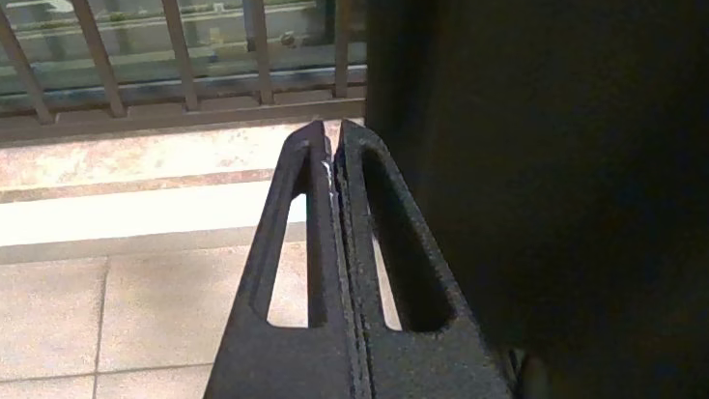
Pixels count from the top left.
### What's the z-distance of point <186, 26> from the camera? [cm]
The camera sees point <186, 26> at a depth of 93.6 cm.

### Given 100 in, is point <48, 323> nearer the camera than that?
Yes

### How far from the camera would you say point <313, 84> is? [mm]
The distance between the lens and point <313, 84> is 1070 mm.

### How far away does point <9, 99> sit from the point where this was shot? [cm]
Looking through the camera, point <9, 99> is about 99.5 cm away.

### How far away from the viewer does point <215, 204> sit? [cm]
The estimated depth of point <215, 204> from the camera is 114.9 cm.

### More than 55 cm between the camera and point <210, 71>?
Yes

